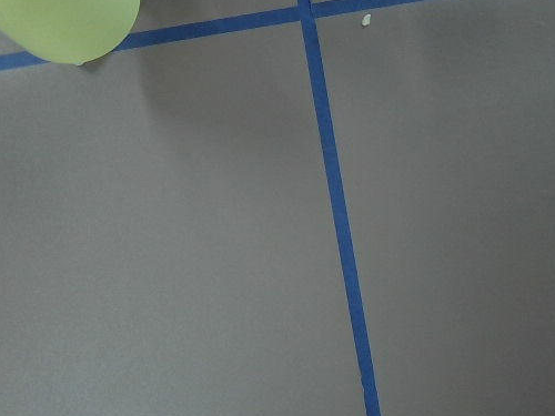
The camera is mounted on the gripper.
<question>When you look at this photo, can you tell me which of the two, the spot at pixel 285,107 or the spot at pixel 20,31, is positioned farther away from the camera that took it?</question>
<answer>The spot at pixel 285,107 is further.</answer>
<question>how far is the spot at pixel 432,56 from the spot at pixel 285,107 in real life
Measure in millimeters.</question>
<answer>105 millimeters or so.</answer>
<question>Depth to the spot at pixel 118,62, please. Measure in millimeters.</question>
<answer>349 millimeters.</answer>
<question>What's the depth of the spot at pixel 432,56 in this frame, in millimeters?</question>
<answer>345 millimeters, roughly.</answer>
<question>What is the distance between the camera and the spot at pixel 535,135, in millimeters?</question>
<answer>That's 348 millimeters.</answer>
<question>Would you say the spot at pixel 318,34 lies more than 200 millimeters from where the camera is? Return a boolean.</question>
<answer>True</answer>
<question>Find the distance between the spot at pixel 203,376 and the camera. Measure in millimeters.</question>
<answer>About 365 millimeters.</answer>
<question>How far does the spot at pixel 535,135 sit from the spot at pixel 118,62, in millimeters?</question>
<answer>About 288 millimeters apart.</answer>
